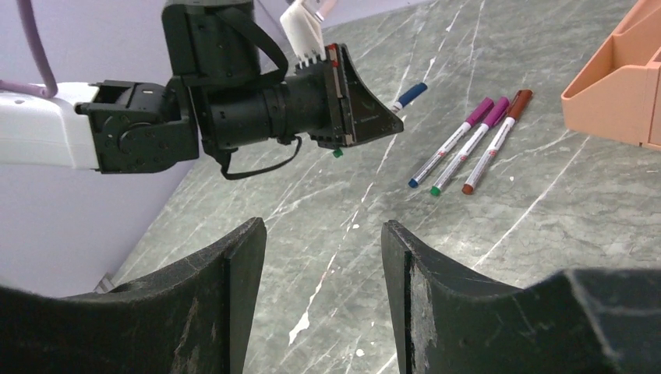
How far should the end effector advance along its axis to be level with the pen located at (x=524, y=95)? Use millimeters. Roughly 234mm ahead of the tips.
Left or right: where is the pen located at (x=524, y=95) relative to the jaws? Right, no doubt.
